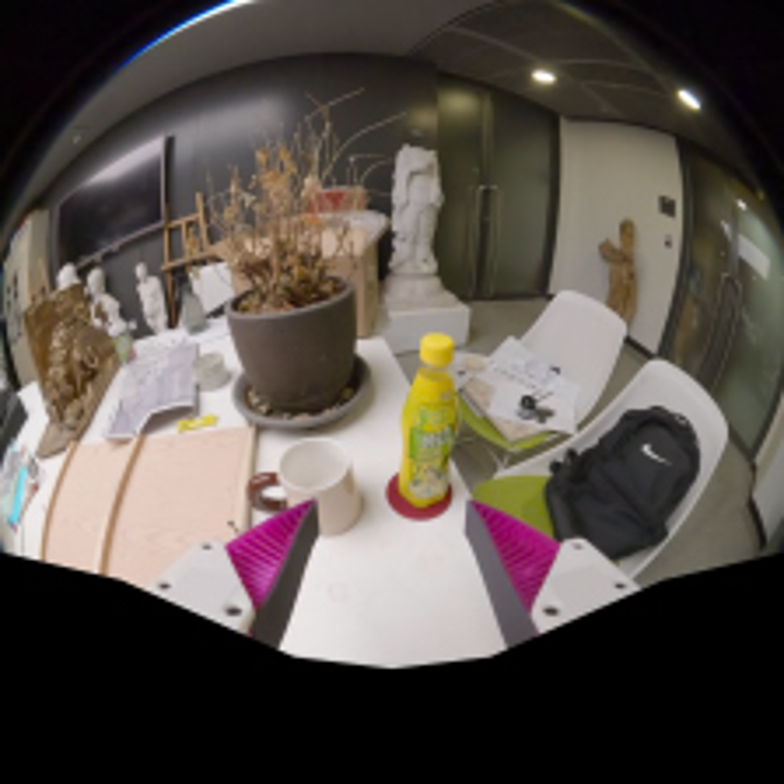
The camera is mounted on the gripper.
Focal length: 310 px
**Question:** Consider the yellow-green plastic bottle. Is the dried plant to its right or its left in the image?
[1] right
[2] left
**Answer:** [2] left

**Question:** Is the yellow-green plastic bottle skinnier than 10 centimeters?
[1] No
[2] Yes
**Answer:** [2] Yes

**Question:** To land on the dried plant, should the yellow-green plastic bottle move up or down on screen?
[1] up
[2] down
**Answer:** [1] up

